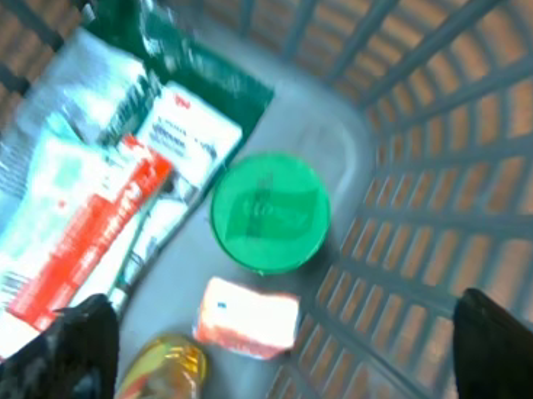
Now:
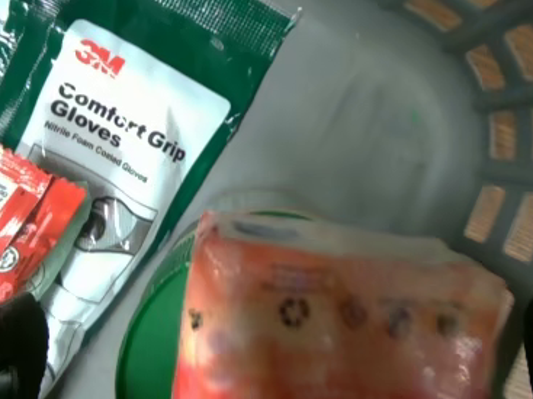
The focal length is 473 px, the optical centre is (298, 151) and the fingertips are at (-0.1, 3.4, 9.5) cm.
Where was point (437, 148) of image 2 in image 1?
[351, 162]
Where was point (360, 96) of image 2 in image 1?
[312, 133]
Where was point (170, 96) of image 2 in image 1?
[212, 123]
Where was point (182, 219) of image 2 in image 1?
[211, 189]
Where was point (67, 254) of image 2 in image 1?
[154, 198]
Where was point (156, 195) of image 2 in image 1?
[200, 174]
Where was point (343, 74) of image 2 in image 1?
[303, 121]
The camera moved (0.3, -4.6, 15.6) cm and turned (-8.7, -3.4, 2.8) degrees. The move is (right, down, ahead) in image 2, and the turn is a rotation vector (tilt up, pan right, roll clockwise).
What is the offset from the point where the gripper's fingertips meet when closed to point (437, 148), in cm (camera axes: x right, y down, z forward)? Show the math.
In image 1: (351, 162)
Lens distortion: small
Corrected for the turn = (351, 162) rotated by (8.7, 3.4, -2.8) degrees = (379, 86)
Parallax in y = 86 - 148 = -62 px
Pixels from centre = 86 - 151 = -65 px
Depth = (focal length * move down - pixels from centre * move ahead) / parallax = (473 * (-4.6) - (-65) * 15.6) / (-62) = (-2175.8 - (-1014)) / (-62) = -1161.8 / (-62) = 18.7 cm
Right of the camera = (x - centre x) * depth / focal length = (437 - 298) * 18.7 / 473 = 5.5 cm
Down from the camera = (y - centre y) * depth / focal length = (148 - 151) * 18.7 / 473 = -0.1 cm
Offset = (right, down, depth) - fingertips = (5.5, -0.1, 18.7) - (-0.1, 3.4, 9.5) = (5.6, -3.5, 9.2) cm
Between the fingers? no
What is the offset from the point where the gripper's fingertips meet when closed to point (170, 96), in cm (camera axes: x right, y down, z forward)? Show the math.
In image 1: (212, 123)
Lens distortion: small
Corrected for the turn = (212, 123) rotated by (8.7, 3.4, -2.8) degrees = (236, 54)
Parallax in x = 236 - 170 = 66 px
Pixels from centre = 236 - 298 = -62 px
Depth = (focal length * move right - pixels from centre * move ahead) / parallax = (473 * 0.3 - (-62) * 15.6) / 66 = (141.9 - (-967.2)) / 66 = 1109.1 / 66 = 16.8 cm
Right of the camera = (x - centre x) * depth / focal length = (170 - 298) * 16.8 / 473 = -4.5 cm
Down from the camera = (y - centre y) * depth / focal length = (96 - 151) * 16.8 / 473 = -2.0 cm
Offset = (right, down, depth) - fingertips = (-4.5, -2.0, 16.8) - (-0.1, 3.4, 9.5) = (-4.4, -5.4, 7.3) cm
Between the fingers? no
